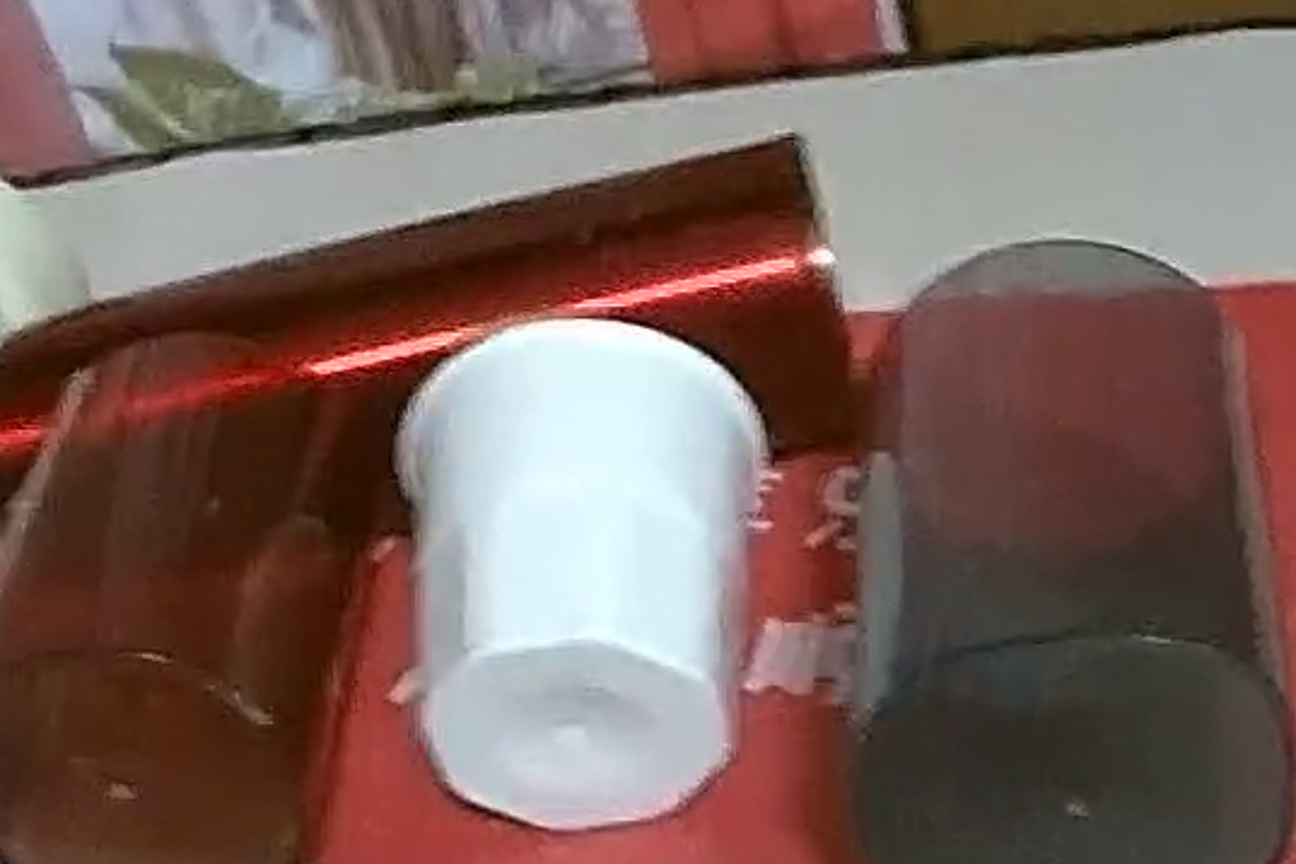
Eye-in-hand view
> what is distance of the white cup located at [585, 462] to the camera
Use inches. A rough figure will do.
12 inches
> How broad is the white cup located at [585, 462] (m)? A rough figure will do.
0.05 meters
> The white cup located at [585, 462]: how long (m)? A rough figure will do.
0.09 meters
